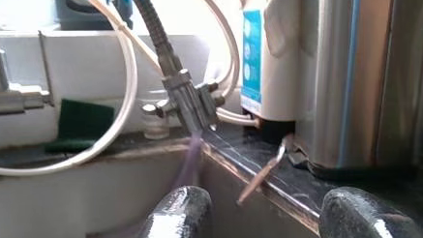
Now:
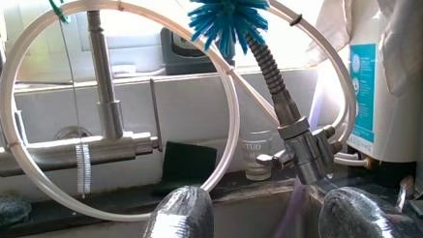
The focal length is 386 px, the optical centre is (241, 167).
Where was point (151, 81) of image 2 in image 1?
[40, 35]
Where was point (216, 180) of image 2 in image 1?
[112, 137]
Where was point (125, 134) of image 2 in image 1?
[11, 87]
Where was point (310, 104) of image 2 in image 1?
[205, 66]
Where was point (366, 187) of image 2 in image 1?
[255, 144]
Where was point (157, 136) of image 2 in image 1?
[48, 91]
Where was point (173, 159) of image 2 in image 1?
[69, 116]
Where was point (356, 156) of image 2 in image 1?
[249, 117]
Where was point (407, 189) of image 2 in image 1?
[287, 144]
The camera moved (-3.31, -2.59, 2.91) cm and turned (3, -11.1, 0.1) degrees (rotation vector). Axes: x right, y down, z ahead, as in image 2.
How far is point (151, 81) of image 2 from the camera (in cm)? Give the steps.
Match in image 1: (40, 35)
Lens distortion: small
Without the rotation = (40, 35) rotated by (-3, 11.1, -0.1) degrees = (129, 66)
Disparity in x = 129 − 151 = -22 px
Pixels from centre = 129 − 241 = -112 px
Depth = (focal length × move right − pixels from centre × move ahead) ÷ disparity = (386 × (-3.31) − (-112) × 2.91) ÷ (-22) = (-1277.66 − (-325.92)) ÷ (-22) = -951.74 ÷ (-22) = 43.3 cm
